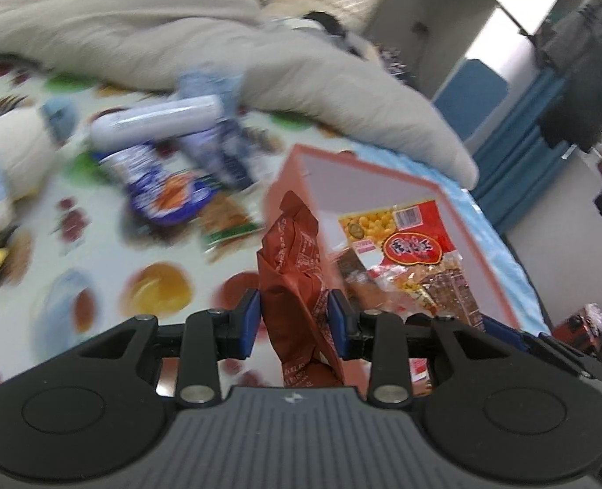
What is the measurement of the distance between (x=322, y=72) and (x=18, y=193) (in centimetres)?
67.0

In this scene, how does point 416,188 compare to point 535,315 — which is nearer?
point 416,188

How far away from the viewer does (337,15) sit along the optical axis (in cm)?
157.6

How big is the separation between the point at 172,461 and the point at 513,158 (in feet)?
8.306

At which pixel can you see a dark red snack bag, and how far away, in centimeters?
(295,269), 15.9 centimeters

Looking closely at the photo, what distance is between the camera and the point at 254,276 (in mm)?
424

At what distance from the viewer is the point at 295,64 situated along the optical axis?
0.658m

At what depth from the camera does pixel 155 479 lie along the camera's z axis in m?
0.038

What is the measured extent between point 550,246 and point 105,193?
97.87 inches

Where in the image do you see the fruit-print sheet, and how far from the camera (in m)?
[76, 252], 0.322 m

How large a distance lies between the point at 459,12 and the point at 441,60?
0.363m

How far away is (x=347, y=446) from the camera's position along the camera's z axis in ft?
0.160

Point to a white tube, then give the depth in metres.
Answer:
[155,125], 0.435 metres

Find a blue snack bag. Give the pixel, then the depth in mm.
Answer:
(164, 190), 410 mm

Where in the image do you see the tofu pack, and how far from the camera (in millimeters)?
(410, 243), 213 millimeters

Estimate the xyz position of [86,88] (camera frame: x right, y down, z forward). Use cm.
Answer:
(-42.7, -30.1, 49.3)

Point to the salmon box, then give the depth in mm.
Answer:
(476, 254), 485 mm

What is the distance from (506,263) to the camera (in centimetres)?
77.1

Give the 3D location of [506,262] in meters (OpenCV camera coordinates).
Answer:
(0.564, 0.058, 0.776)

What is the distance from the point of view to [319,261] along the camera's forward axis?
0.167m

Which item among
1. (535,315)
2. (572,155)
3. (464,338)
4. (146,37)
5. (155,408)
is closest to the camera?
(155,408)

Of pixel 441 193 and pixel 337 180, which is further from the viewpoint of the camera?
pixel 441 193

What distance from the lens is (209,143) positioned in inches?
18.83
